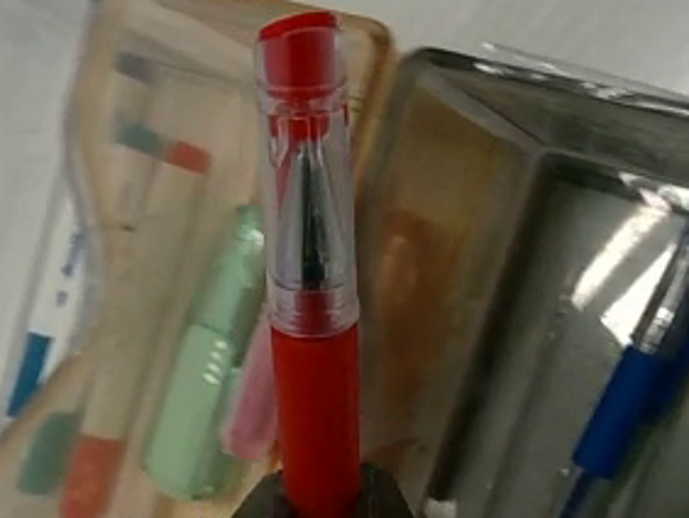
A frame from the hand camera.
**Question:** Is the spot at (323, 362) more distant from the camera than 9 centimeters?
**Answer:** yes

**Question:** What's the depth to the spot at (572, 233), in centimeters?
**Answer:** 23.1 centimeters

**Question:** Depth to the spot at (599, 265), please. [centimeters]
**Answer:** 22.6 centimeters

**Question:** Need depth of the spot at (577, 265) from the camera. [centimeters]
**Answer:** 22.9 centimeters

